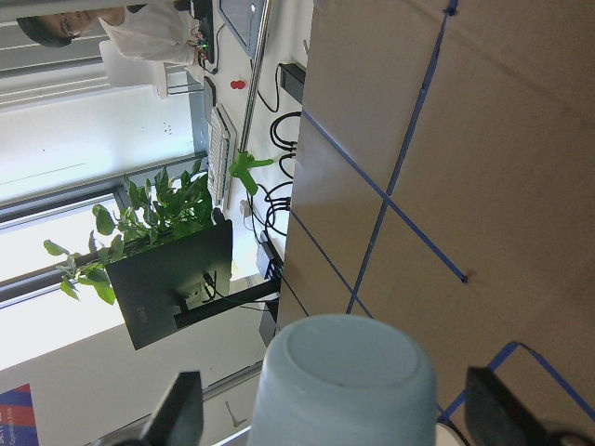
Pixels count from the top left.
Compare the depth of the spot at pixel (x=260, y=49) and the spot at pixel (x=482, y=246); which is closer to the camera? Return JSON.
Answer: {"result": "spot at pixel (x=482, y=246)"}
how far away is the spot at pixel (x=190, y=21) from the camera in this shot
Measure in cm. A rough figure will do. Return JSON.
Answer: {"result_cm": 136}
How far into the scene is the spot at pixel (x=295, y=76), counting from the camera in cm? A rough figure will do. Return JSON.
Answer: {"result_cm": 82}
Check whether the spot at pixel (x=224, y=135) lies at a greater depth than the spot at pixel (x=155, y=260). Return JSON.
Answer: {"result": true}
So how far away from us is the spot at pixel (x=185, y=428) in this picture in cm? A rough figure will do. Return JSON.
Answer: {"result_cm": 12}
